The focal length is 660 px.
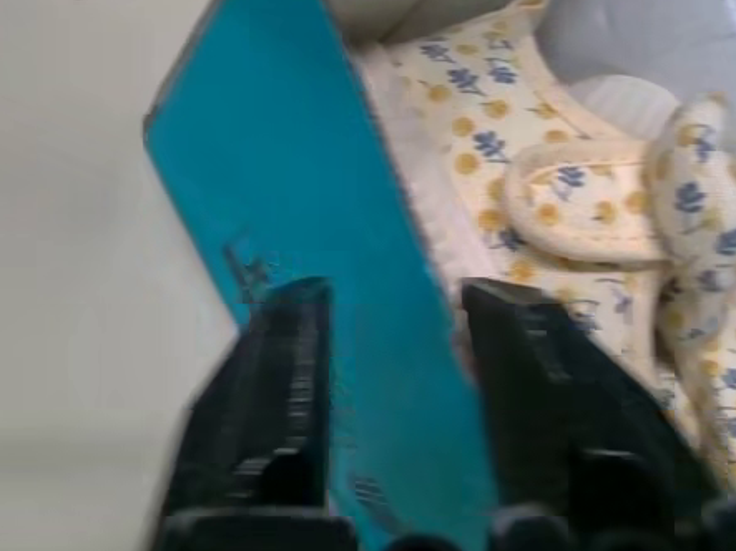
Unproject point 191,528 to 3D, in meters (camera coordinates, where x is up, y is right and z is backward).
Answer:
(-0.023, -0.016, -0.058)

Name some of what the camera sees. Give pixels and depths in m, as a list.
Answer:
- blue side wall [304, 228]: 0.134 m
- cream shoes [570, 195]: 0.181 m

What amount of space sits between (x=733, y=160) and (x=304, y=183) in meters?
0.12

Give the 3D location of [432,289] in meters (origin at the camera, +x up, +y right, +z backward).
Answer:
(-0.002, 0.011, -0.111)

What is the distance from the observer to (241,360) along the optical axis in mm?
76

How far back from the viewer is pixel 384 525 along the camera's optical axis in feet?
0.49

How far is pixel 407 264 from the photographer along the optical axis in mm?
114

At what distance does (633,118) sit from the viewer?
222 millimetres

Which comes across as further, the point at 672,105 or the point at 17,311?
the point at 672,105

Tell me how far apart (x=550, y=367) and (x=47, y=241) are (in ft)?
0.40

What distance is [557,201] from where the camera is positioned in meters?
0.18

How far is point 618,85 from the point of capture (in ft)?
0.75

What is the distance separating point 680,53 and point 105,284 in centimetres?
19.9

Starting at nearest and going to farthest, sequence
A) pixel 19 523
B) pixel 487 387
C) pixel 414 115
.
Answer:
pixel 487 387, pixel 19 523, pixel 414 115

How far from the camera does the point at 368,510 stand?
6.08 inches

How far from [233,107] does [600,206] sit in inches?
4.04

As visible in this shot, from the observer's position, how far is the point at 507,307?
92 millimetres

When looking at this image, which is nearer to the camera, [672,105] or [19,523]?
[19,523]
